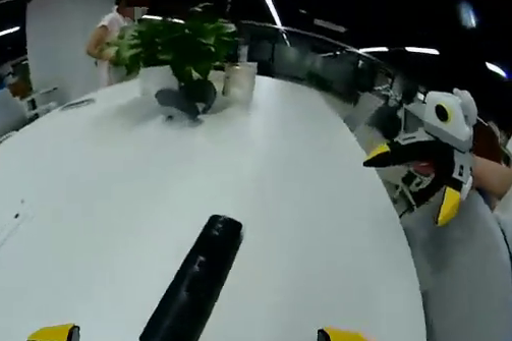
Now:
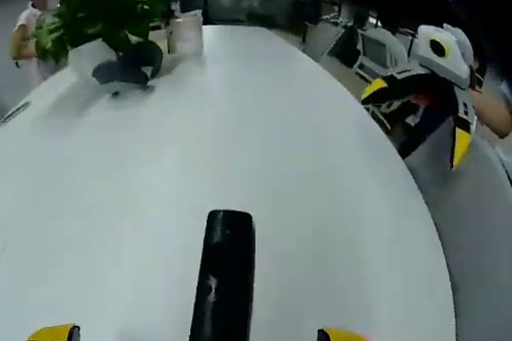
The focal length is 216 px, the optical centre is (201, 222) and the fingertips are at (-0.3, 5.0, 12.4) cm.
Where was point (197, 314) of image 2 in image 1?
[176, 281]
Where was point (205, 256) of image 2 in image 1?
[199, 241]
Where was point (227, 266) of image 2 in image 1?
[213, 253]
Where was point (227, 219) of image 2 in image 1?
[225, 222]
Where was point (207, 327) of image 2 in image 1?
[181, 291]
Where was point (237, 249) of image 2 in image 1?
[224, 245]
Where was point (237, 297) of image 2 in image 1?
[210, 282]
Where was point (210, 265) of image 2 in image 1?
[203, 247]
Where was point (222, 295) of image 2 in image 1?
[201, 274]
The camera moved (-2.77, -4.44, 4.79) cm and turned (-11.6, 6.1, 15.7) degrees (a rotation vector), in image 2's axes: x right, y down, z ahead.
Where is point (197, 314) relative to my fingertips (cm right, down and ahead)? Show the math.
In image 1: (176, 281)
Lens distortion: small
Corrected for the turn = (176, 281) rotated by (11.6, -6.1, -15.7) degrees = (165, 244)
Shift in y = 244 - 314 = -70 px
Pixels from centre = 244 - 222 = 22 px
Depth = (focal length * move down - pixels from centre * move ahead) / shift = (216 * (-4.44) - 22 * 4.79) / (-70) = (-959.04 - 105.38) / (-70) = -1064.42 / (-70) = 15.2 cm
Right of the camera ≈ -0.2 cm
Down from the camera ≈ 6.9 cm
From the fingertips = (right, down, depth) - fingertips = (-0.2, 6.9, 15.2) - (-0.3, 5.0, 12.4) = (0.1, 1.9, 2.8) cm
Between the fingers? no
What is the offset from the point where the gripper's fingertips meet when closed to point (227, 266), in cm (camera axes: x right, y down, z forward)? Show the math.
In image 1: (213, 253)
Lens distortion: small
Corrected for the turn = (213, 253) rotated by (11.6, -6.1, -15.7) degrees = (192, 208)
Shift in y = 208 - 266 = -58 px
Pixels from centre = 208 - 222 = -14 px
Depth = (focal length * move down - pixels from centre * move ahead) / shift = (216 * (-4.44) - (-14) * 4.79) / (-58) = (-959.04 - (-67.06)) / (-58) = -891.98 / (-58) = 15.4 cm
Right of the camera = (x - centre x) * depth / focal length = (227 - 201) * 15.4 / 216 = 1.9 cm
Down from the camera = (y - centre y) * depth / focal length = (266 - 222) * 15.4 / 216 = 3.1 cm
From the fingertips = (right, down, depth) - fingertips = (1.9, 3.1, 15.4) - (-0.3, 5.0, 12.4) = (2.2, -1.9, 3.0) cm
Between the fingers? no
